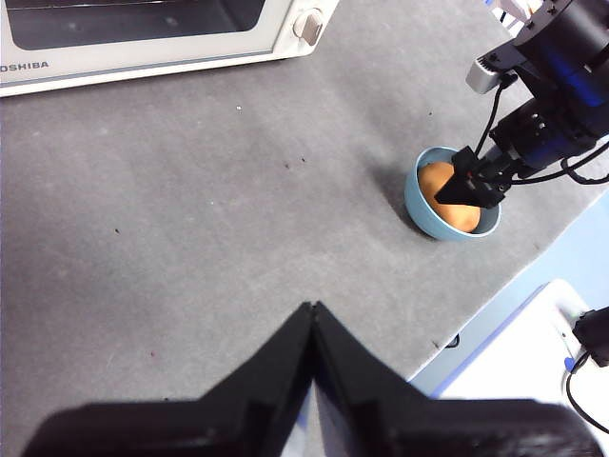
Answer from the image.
The bowl @ [424, 214] lies roughly 0.376 m from the fingertips.
